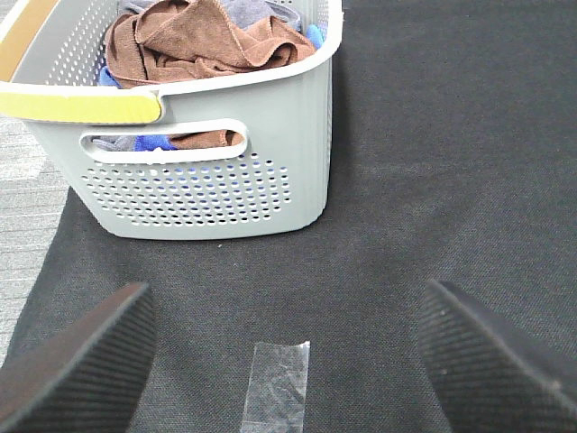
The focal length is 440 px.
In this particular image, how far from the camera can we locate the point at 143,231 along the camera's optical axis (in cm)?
42.0

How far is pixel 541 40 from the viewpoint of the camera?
59.6cm

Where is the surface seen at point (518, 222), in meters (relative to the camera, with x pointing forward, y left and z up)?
(0.418, -0.216, -0.024)

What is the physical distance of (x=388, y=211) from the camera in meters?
0.44

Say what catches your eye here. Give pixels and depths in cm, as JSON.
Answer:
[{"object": "towel", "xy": [195, 41], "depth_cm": 45.6}]

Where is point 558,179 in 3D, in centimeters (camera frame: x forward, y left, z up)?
(44.5, -26.9, 1.7)

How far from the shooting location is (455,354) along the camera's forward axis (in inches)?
3.96

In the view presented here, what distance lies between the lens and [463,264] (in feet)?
1.30

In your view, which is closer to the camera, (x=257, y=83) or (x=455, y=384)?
(x=455, y=384)

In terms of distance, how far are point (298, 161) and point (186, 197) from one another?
10.0 cm

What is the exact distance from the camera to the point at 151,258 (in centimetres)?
42.9

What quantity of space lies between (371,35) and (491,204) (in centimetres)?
32.4

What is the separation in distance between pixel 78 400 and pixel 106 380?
0.01 metres

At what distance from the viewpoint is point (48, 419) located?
68 mm

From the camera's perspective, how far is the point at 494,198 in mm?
437

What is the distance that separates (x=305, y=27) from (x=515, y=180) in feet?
1.09

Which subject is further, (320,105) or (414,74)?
(414,74)

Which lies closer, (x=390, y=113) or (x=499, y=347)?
(x=499, y=347)
